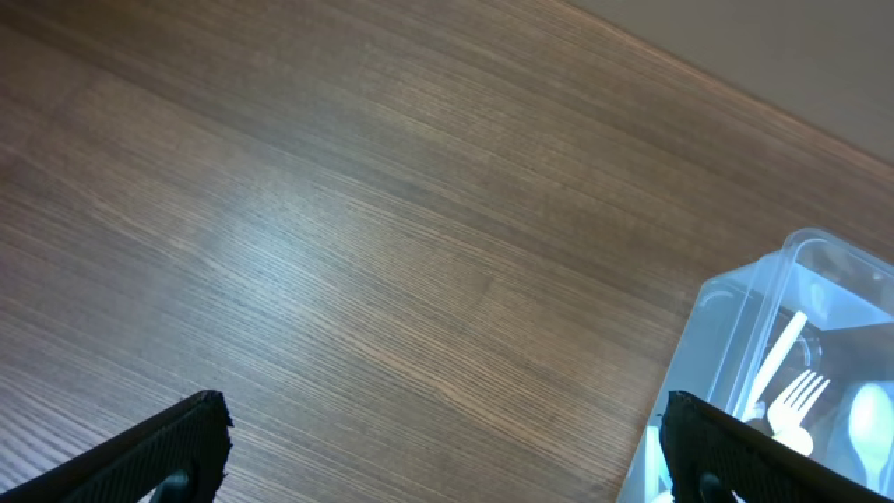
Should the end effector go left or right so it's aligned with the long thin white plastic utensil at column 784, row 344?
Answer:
right
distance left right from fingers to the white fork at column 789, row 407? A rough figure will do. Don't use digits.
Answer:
twenty-seven centimetres to the right
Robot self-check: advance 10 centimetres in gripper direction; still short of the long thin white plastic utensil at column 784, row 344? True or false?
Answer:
true
